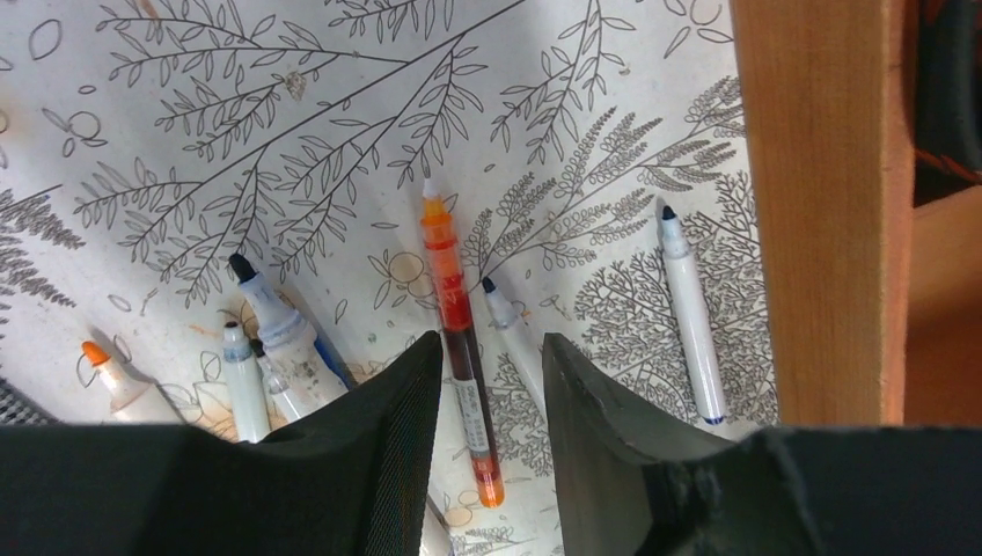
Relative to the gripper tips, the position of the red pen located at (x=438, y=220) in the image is higher.
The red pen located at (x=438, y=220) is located 0.041 meters from the end effector's fingertips.
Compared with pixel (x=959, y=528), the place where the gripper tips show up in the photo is higher.
